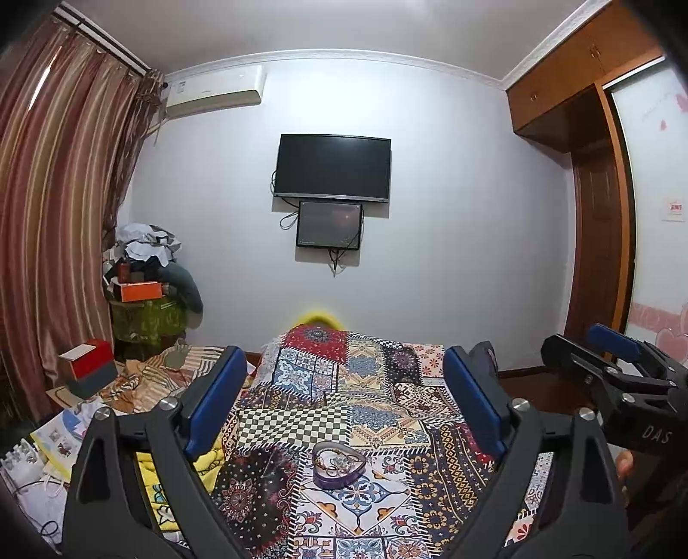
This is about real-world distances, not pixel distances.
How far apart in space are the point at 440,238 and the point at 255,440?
1.607 meters

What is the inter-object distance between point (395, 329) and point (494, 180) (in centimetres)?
132.4

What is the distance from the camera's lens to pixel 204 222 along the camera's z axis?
166.1 centimetres

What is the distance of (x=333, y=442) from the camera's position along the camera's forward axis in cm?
43.3

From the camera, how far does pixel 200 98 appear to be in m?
1.436

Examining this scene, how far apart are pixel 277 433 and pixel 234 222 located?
151.7 centimetres

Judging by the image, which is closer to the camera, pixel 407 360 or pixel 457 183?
pixel 407 360

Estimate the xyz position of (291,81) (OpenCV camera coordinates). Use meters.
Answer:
(-0.404, -1.463, 1.555)

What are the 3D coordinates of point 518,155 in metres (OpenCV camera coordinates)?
(1.391, -0.975, 1.624)

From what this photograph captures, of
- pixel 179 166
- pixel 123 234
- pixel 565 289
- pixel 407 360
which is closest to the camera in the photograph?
pixel 407 360

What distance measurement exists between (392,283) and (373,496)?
146.0cm

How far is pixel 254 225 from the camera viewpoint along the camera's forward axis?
167.3cm

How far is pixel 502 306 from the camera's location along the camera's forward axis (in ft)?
5.739

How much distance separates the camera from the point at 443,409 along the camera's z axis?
0.721 metres

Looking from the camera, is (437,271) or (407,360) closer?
(407,360)

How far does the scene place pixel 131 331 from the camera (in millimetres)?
1257

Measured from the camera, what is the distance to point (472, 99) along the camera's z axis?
1575mm
